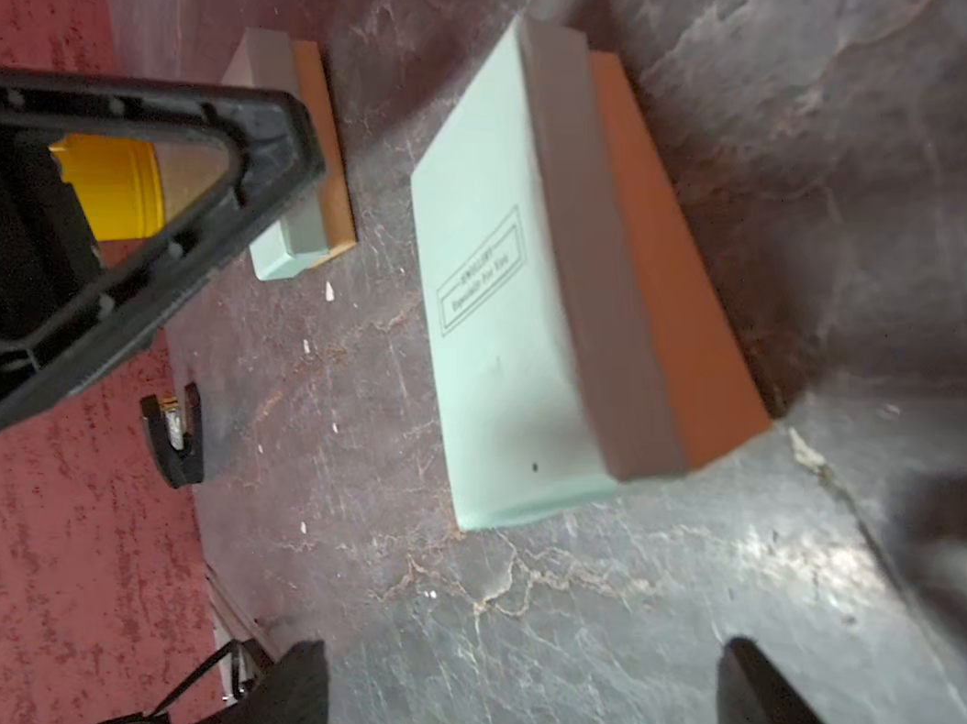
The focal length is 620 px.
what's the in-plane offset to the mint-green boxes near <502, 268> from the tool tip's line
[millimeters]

3 to the left, 46 up

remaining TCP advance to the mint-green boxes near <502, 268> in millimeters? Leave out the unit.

43

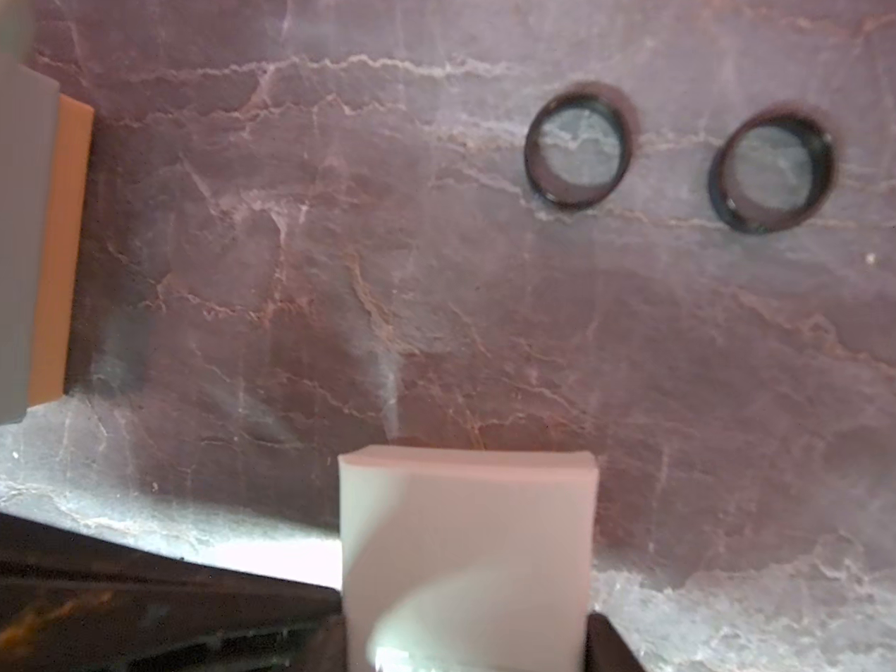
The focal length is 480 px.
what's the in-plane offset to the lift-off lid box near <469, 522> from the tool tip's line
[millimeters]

2 to the right, 26 up

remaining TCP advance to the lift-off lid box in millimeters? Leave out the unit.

6

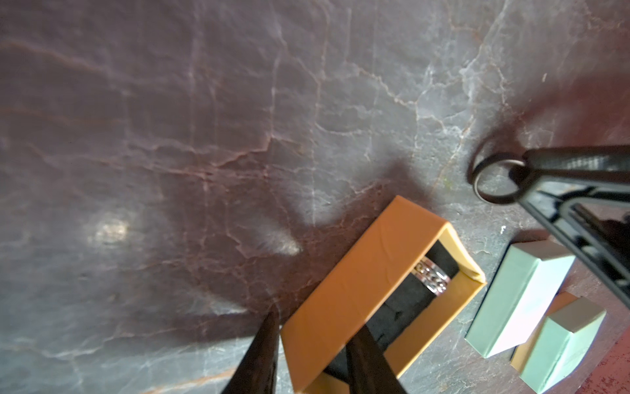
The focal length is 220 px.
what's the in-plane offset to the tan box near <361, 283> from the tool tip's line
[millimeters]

18 to the right, 23 up

